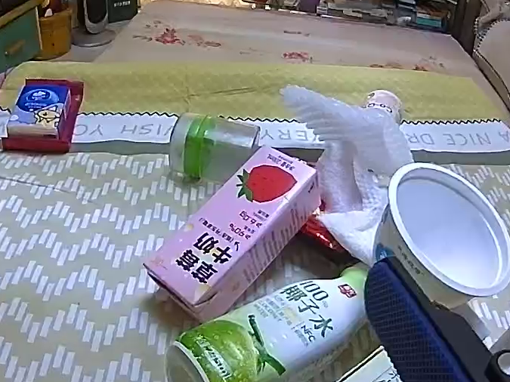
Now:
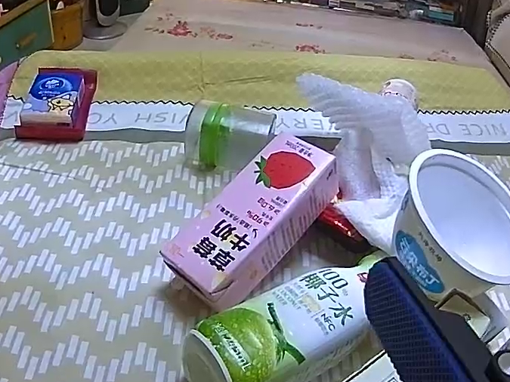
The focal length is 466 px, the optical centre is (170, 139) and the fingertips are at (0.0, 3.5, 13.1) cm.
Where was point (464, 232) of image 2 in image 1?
[444, 245]
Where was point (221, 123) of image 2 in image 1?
[206, 135]
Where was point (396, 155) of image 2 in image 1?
[378, 167]
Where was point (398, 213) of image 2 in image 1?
[379, 225]
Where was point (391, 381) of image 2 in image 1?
out of view
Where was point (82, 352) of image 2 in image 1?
[68, 362]
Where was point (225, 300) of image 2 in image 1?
[208, 312]
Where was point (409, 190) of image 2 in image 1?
[389, 204]
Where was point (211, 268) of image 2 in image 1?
[194, 280]
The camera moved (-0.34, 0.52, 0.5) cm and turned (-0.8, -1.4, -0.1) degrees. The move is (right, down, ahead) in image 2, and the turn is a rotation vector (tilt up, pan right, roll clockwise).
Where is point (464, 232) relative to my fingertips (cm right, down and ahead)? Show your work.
Same point in image 1: (444, 245)
Lens distortion: too large to triangulate
Depth ≈ 22.9 cm
Right of the camera ≈ 17.1 cm
Down from the camera ≈ 5.5 cm
Offset = (right, down, depth) - fingertips = (17.1, 5.5, 22.9) - (0.0, 3.5, 13.1) = (17.1, 2.0, 9.8) cm
Is that point where the fingertips would close? no
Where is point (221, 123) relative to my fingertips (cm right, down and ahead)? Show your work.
Same point in image 1: (206, 135)
Lens distortion: small
Corrected for the turn = (206, 135) rotated by (0.8, 1.4, 0.1) degrees = (218, 129)
Shift in y = 129 - 123 = 6 px, too small to triangulate
Depth ≈ 38.5 cm
Right of the camera = (x - centre x) × depth / focal length = (221 - 170) × 38.5 / 466 = 4.2 cm
Down from the camera = (y - centre y) × depth / focal length = (123 - 139) × 38.5 / 466 = -1.3 cm
Offset = (right, down, depth) - fingertips = (4.2, -1.3, 38.5) - (0.0, 3.5, 13.1) = (4.2, -4.8, 25.4) cm
Is that point where the fingertips would close? no
